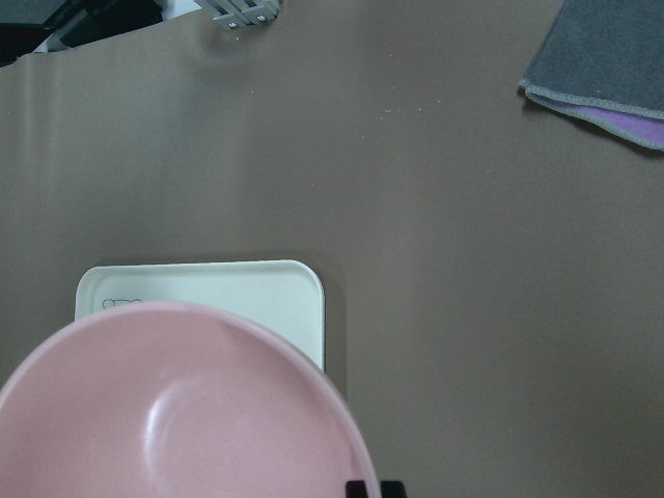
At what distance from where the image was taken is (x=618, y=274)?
0.331 m

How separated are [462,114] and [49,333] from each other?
52.2cm

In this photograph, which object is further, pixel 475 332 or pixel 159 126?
pixel 159 126

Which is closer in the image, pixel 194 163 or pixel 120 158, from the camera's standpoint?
pixel 194 163

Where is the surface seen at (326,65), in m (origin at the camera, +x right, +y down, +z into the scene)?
(-0.006, -0.167, 0.440)

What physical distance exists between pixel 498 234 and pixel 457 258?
0.118ft

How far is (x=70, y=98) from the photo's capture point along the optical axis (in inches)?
23.12

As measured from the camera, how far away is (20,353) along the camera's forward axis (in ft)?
1.932

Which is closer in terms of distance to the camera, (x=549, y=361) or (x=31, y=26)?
(x=549, y=361)

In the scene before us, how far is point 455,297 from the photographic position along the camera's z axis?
375mm

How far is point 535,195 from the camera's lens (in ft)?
1.172

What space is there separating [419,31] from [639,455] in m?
0.357

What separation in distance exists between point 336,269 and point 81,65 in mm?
424

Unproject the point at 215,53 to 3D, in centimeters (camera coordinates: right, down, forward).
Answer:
(-12.2, -20.1, 49.5)

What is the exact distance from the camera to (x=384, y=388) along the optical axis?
1.290 ft

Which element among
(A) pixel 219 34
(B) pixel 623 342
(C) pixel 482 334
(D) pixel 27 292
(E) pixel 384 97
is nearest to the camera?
(B) pixel 623 342

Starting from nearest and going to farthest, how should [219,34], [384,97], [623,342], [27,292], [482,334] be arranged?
[623,342], [482,334], [384,97], [219,34], [27,292]

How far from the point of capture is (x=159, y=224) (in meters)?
0.510

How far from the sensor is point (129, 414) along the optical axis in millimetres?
200

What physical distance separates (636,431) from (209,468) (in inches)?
11.11

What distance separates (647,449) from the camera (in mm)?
315

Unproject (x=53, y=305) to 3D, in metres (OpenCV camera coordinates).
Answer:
(-0.333, 0.069, 0.570)

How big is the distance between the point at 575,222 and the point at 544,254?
0.031 metres
